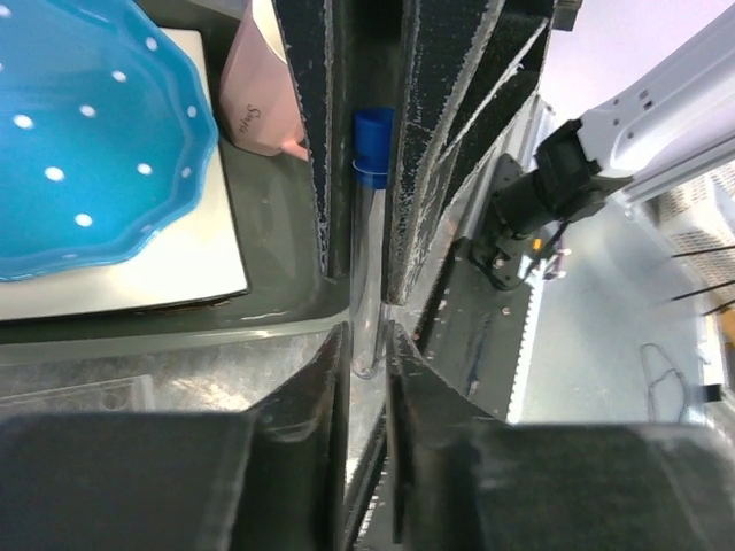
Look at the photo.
Input: If the photo is flipped horizontally, on which side of the pink mug would the blue cap near [373, 123] appear: left or right?
Output: Left.
Input: If the image were wrongly displayed as its mirror image, which way would one look from the pink mug to find the blue cap near [373, 123], right or left?
Output: Left.
